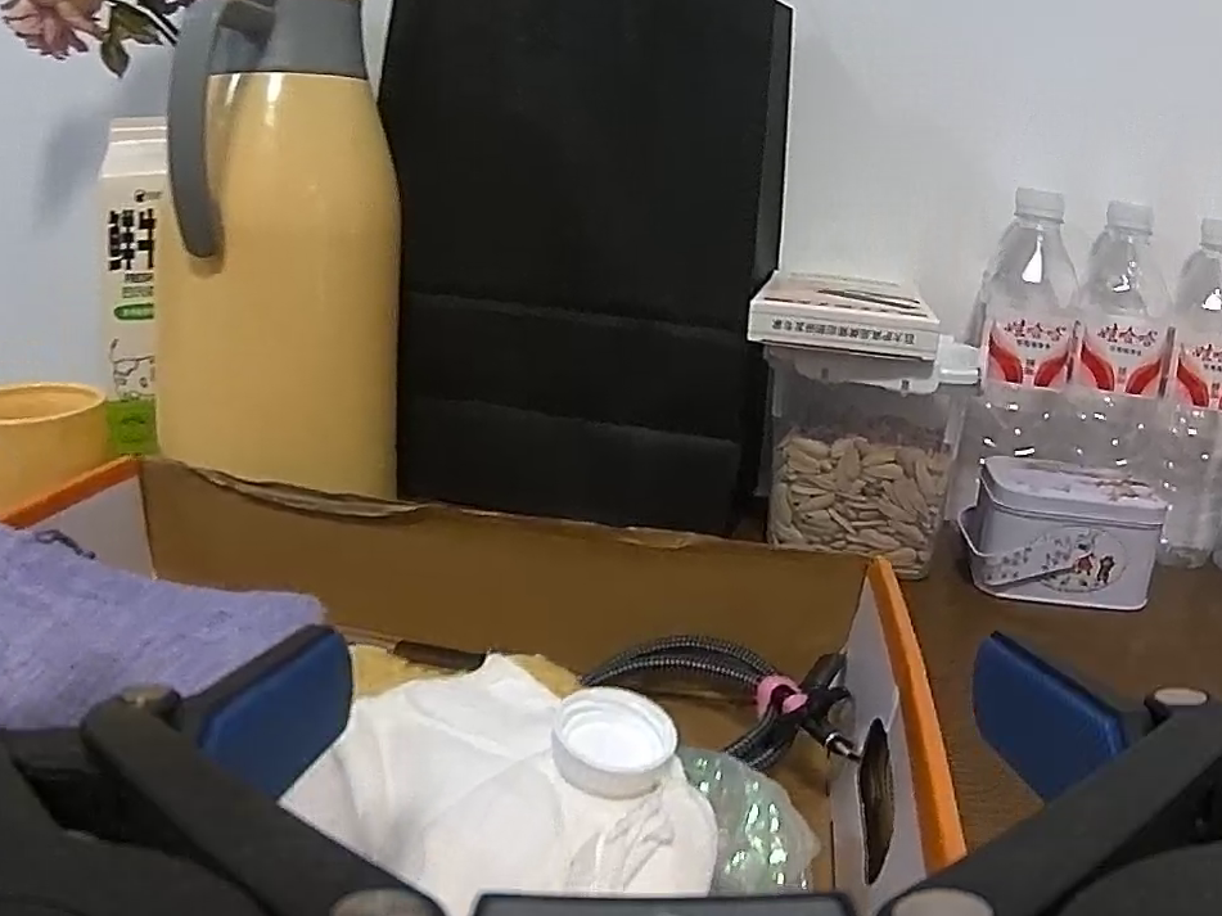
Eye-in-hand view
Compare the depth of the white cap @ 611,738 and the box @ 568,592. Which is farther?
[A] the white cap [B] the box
B
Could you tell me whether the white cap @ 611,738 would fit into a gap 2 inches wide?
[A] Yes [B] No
A
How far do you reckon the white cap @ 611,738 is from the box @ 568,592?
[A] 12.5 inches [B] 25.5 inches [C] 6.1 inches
C
